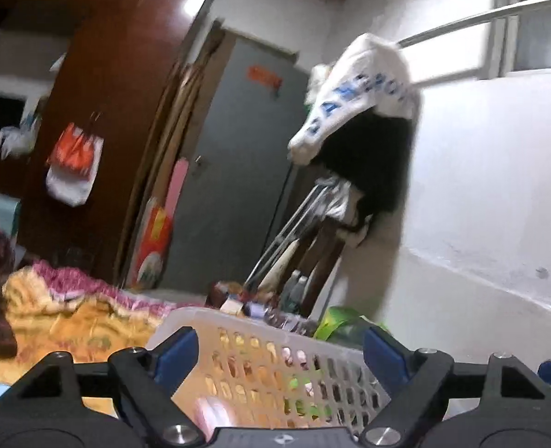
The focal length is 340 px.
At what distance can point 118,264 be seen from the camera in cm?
216.9

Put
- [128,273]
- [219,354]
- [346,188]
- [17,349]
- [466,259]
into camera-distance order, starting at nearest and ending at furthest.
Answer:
[219,354]
[17,349]
[466,259]
[346,188]
[128,273]

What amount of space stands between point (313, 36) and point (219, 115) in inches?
45.21

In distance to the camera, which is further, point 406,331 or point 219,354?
point 406,331

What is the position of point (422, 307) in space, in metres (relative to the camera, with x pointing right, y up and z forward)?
(0.475, -0.264, 1.015)

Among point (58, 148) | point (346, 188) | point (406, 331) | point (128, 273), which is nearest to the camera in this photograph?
point (406, 331)

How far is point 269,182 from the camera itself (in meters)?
2.666

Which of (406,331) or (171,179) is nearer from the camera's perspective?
(406,331)

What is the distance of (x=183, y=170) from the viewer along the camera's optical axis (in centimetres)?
249.6

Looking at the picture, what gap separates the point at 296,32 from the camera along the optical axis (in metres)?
2.663

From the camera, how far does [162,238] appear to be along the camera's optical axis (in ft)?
7.833

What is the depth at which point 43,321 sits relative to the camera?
757 millimetres

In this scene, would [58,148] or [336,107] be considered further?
[58,148]

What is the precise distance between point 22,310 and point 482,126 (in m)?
1.534

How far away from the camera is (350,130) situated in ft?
3.904

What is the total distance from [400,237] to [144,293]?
72.01 inches

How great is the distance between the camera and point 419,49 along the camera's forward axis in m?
1.392

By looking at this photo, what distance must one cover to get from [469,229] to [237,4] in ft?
8.679

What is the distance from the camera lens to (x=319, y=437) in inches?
2.28

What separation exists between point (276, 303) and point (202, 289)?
3.624ft

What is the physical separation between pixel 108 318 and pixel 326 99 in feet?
3.272

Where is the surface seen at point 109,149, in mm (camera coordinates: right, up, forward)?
(-1061, 495, 1995)

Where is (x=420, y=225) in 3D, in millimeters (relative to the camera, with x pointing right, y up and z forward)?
(513, 2, 1139)
